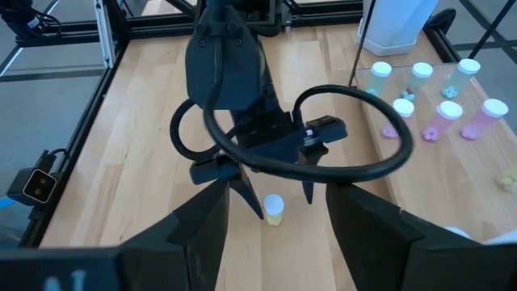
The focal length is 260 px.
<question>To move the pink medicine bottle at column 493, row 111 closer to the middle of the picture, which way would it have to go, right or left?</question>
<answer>Left</answer>
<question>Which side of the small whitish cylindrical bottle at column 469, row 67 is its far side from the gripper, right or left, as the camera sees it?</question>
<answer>Right</answer>
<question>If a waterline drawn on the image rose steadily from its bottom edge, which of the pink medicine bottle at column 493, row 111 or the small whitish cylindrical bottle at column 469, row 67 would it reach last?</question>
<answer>The small whitish cylindrical bottle</answer>
